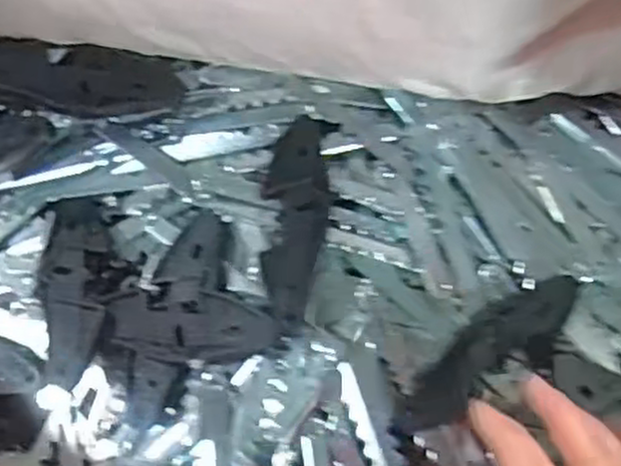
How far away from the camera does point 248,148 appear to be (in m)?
0.459

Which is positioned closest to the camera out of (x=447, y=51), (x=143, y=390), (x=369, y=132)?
(x=447, y=51)

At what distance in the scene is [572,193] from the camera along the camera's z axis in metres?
0.457

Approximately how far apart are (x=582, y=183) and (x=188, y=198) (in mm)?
238

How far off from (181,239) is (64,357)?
93 millimetres

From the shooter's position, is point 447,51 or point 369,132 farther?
point 369,132

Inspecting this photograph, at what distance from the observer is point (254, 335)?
1.360ft

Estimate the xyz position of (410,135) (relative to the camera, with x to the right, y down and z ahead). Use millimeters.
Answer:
(61, -60, 464)

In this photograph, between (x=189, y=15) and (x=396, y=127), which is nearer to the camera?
(x=189, y=15)

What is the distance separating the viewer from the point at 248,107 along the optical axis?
1.552 feet

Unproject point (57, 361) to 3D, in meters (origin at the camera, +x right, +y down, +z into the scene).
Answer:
(-0.139, 0.070, 0.417)

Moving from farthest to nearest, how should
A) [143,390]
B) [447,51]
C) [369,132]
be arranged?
[369,132] > [143,390] > [447,51]

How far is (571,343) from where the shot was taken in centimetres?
43.0

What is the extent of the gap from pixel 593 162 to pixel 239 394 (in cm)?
25.3

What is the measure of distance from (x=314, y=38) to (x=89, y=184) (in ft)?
0.581

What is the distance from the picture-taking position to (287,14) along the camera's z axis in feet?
1.253

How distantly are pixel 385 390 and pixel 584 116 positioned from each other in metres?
0.208

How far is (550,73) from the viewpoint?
1.363ft

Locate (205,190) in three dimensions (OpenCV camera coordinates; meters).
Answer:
(-0.062, -0.026, 0.451)

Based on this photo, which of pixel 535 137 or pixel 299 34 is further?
pixel 535 137

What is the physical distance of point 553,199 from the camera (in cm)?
45.8

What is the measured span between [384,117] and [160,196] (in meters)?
0.147

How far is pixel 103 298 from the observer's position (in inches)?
17.27
